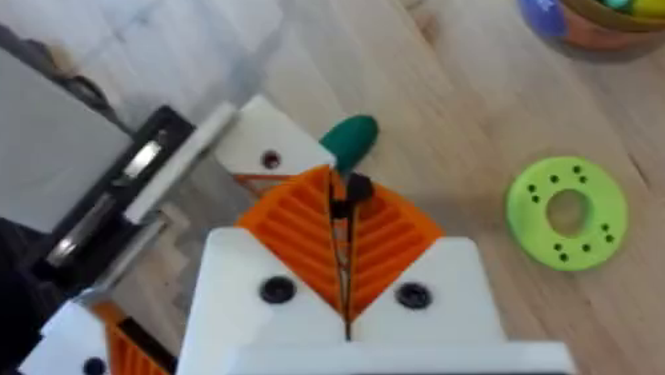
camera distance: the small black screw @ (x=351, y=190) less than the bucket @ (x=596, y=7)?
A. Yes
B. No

A

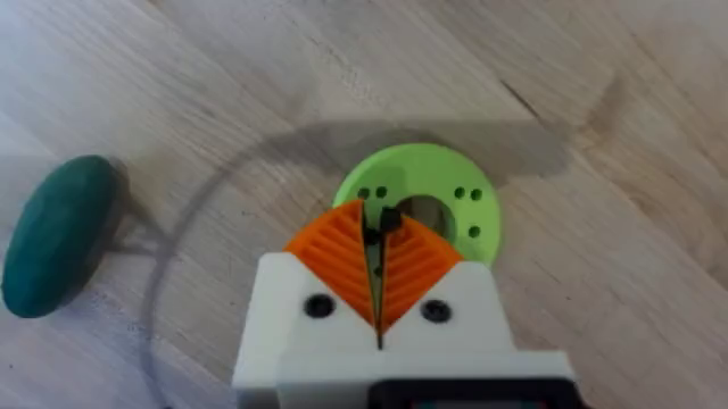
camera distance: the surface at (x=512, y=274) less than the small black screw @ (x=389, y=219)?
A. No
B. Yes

A

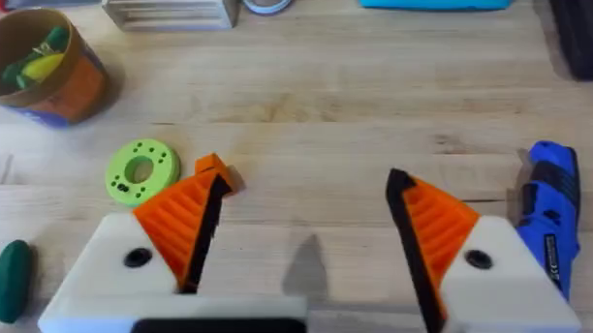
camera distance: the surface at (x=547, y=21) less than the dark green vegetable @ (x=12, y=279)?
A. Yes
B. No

B

